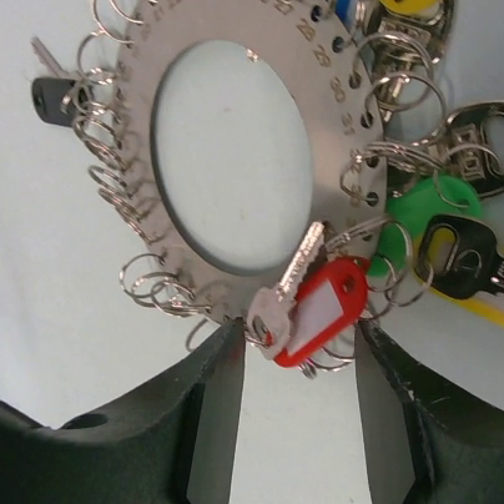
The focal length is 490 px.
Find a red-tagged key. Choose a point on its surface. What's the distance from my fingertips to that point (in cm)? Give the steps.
Where the fingertips would meet: at (299, 330), depth ~ 14.9 cm
Red-tagged key: at (332, 300), depth ~ 15.6 cm
Ahead = object depth - fingertip depth = 15.6 - 14.9 = 0.7 cm
Right of the fingertips ~ 1.0 cm
Down from the fingertips ~ -0.9 cm
Distance = sqrt(ahead**2 + right**2 + down**2) = sqrt(0.7**2 + 1.0**2 + (-0.9)**2) = 1.5 cm
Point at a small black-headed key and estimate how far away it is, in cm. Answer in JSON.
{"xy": [474, 268], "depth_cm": 13.6}
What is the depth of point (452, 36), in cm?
13.0
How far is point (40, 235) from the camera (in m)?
0.301
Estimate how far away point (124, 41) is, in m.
0.203
